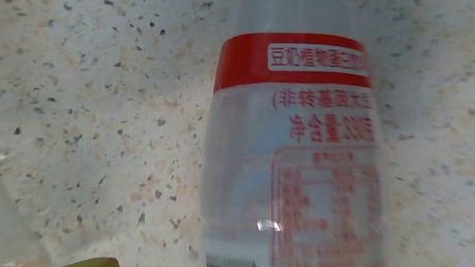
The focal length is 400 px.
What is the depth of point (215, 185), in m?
0.100
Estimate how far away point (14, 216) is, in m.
0.150
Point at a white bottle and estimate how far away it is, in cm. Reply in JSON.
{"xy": [292, 195], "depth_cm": 9.2}
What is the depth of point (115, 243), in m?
0.150
